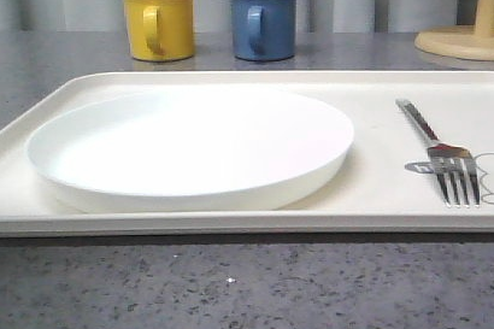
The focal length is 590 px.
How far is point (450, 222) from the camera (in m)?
0.266
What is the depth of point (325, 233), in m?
0.276
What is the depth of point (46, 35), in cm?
83.8
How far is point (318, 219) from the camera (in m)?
0.266
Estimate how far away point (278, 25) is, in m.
0.605
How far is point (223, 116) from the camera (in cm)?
42.7
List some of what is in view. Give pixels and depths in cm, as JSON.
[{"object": "white round plate", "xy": [83, 154], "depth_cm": 36.2}, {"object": "blue enamel mug", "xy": [263, 16], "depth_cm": 59.2}, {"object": "wooden mug tree stand", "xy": [484, 40], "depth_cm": 66.5}, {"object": "yellow enamel mug", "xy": [159, 17], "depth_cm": 58.9}]
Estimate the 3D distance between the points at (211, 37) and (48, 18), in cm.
24.8
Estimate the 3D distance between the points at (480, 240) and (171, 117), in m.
0.240
